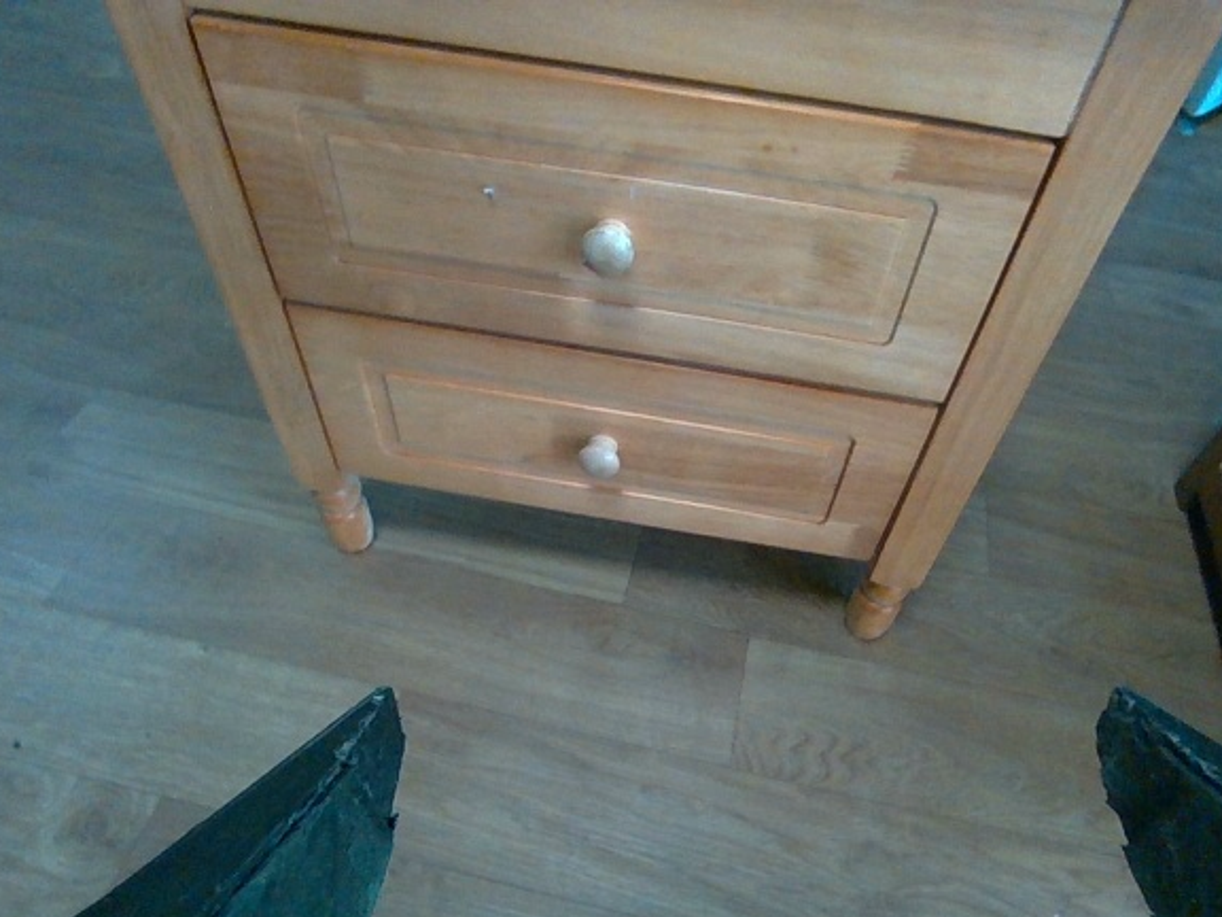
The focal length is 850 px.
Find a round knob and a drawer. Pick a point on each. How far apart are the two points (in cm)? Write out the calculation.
Round knob: pixel (609, 253), depth ≈ 39.1 cm
Drawer: pixel (760, 461), depth ≈ 51.3 cm
Difference across the image ≈ 12.1 cm
Depth difference = 51.3 - 39.1 = 12.2 cm
Total distance = √(difference across the image² + depth difference²) = √(12.1² + 12.2²) = 17.2 cm
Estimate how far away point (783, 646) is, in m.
0.655
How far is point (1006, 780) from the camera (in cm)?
59.7
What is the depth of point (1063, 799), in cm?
59.1
